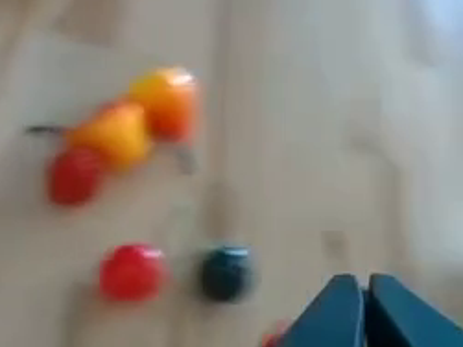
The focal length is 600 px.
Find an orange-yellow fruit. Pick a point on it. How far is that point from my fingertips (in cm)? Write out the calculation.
Where the fingertips would meet: at (375, 307), depth ≈ 10.9 cm
Orange-yellow fruit: at (113, 133), depth ≈ 25.6 cm
Ahead = object depth - fingertip depth = 25.6 - 10.9 = 14.7 cm
Right of the fingertips ≈ -9.7 cm
Down from the fingertips ≈ -4.9 cm
Straight-line distance = sqrt(ahead^2 + right^2 + down^2) = sqrt(14.7^2 + (-9.7)^2 + (-4.9)^2) = 18.3 cm
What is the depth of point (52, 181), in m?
0.249
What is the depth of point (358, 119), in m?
0.373
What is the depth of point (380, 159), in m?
0.366
